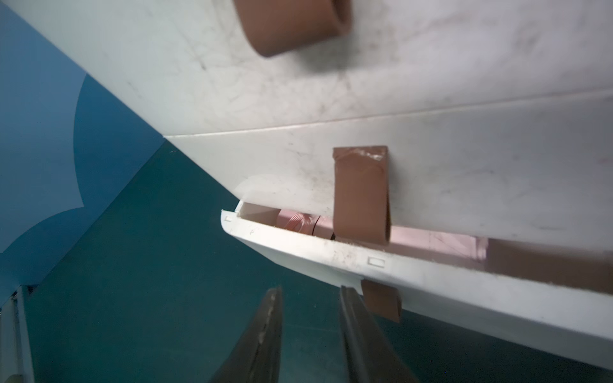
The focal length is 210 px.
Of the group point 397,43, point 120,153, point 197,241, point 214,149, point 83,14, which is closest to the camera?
point 397,43

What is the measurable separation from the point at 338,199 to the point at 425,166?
0.031 m

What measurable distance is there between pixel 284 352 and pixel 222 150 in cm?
16.2

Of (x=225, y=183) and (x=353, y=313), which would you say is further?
(x=225, y=183)

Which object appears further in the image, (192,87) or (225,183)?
(225,183)

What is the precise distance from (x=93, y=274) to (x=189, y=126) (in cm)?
41.6

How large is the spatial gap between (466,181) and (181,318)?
0.949 ft

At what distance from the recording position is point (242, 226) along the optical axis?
0.495 feet

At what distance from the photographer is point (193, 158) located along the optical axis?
0.129 metres

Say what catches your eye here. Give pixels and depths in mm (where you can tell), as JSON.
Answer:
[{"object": "green mat", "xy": [159, 265], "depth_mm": 298}, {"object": "bottom drawer", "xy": [398, 268]}, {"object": "pink umbrella", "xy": [298, 222]}]

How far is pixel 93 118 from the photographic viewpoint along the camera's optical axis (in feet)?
1.573

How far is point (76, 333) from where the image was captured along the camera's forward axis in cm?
28.7

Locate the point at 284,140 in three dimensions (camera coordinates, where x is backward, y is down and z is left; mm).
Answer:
(-88, -16, 9)

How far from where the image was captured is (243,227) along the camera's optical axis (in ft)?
0.493

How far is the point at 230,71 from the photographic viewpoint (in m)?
0.071

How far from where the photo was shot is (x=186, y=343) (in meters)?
0.217

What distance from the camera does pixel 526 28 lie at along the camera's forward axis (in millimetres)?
40

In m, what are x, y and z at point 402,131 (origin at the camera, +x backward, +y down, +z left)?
(-0.065, -0.014, -0.029)
